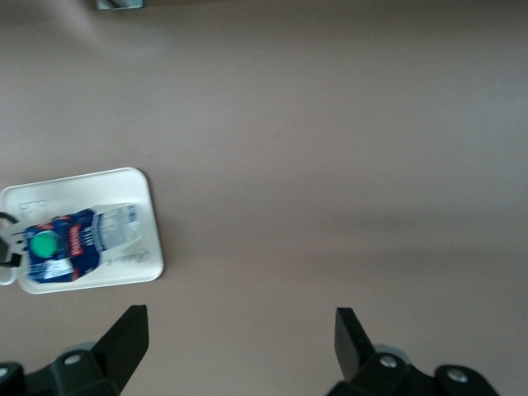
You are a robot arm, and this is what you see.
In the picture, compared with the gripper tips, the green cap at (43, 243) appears higher.
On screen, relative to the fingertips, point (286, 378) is lower.
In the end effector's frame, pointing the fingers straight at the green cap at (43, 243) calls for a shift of 28.0 centimetres left and 2.8 centimetres down.
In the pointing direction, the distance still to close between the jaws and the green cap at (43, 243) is 25.3 centimetres.
